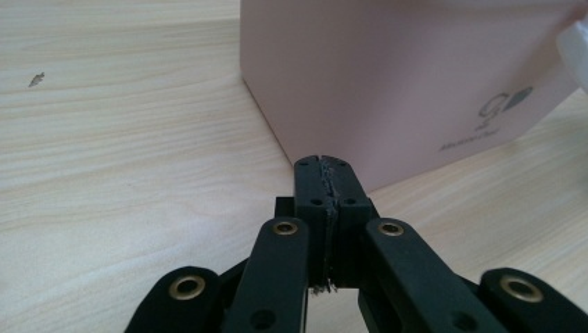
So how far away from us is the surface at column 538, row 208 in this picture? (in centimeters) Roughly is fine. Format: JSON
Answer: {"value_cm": 21}
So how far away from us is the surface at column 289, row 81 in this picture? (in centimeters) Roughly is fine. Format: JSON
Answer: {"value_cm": 16}
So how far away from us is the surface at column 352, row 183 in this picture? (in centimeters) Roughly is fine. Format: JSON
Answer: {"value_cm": 9}
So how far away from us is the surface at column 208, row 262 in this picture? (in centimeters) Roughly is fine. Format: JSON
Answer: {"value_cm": 15}
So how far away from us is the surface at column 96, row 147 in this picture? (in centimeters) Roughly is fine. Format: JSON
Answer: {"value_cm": 18}
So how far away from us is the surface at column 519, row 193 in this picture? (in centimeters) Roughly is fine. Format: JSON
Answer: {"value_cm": 22}
